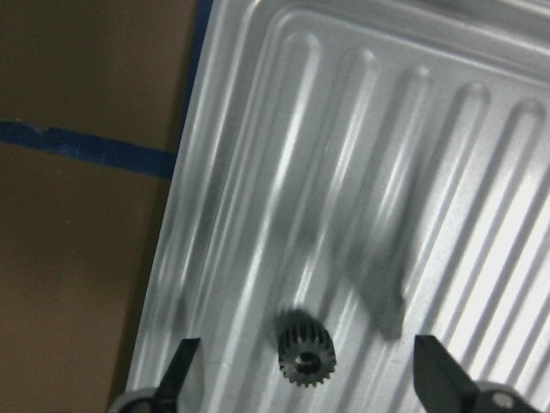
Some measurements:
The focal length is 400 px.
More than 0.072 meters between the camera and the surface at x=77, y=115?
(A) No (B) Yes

(B) Yes

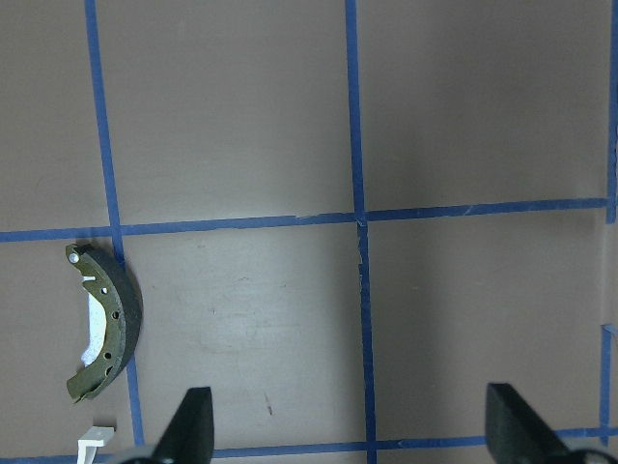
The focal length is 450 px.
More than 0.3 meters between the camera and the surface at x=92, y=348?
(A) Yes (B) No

(A) Yes

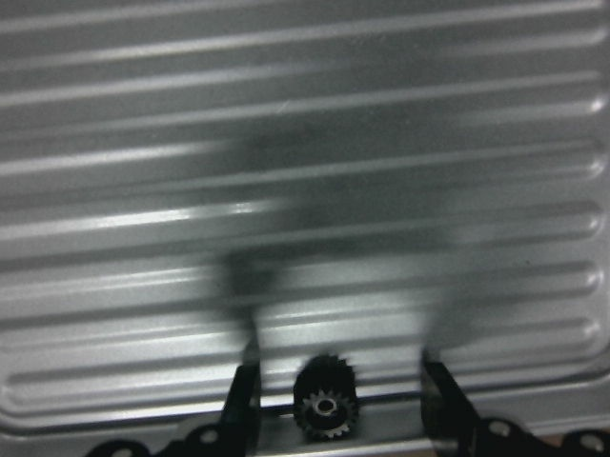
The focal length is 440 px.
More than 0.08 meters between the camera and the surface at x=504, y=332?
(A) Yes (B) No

(A) Yes

